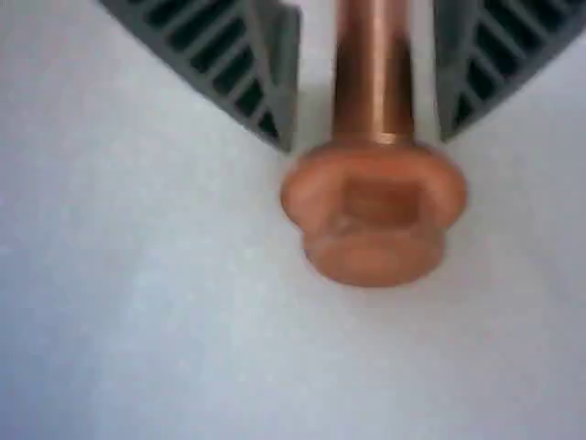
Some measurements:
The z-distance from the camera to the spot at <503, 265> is 14.8 centimetres.
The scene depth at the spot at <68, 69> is 12.8 centimetres.
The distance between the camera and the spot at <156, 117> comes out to 13.2 centimetres.
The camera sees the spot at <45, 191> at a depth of 14.3 centimetres.
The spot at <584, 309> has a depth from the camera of 15.4 centimetres.
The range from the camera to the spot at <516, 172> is 13.6 centimetres.
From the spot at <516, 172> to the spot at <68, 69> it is 14.6 centimetres.
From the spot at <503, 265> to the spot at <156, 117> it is 12.9 centimetres.
